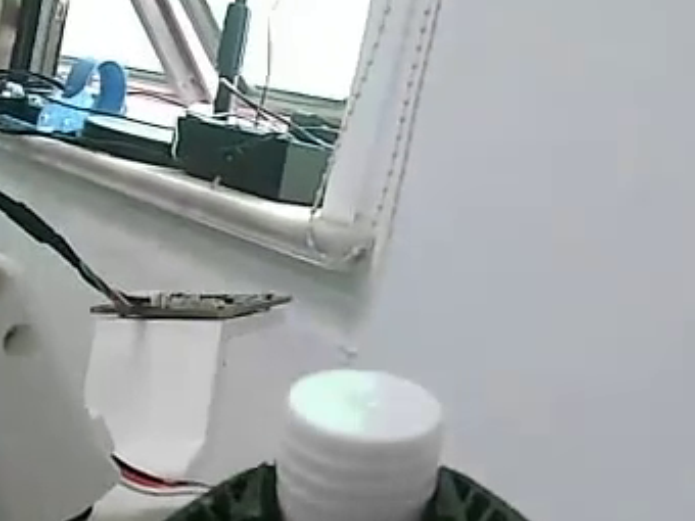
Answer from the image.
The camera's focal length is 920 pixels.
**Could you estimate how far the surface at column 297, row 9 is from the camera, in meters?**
1.043 m

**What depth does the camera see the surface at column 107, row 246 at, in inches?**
37.1 in

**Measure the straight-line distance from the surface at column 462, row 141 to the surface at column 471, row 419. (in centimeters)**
18.8 cm

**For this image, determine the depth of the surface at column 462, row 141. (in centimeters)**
62.7 cm

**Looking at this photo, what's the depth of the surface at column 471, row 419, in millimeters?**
598 mm

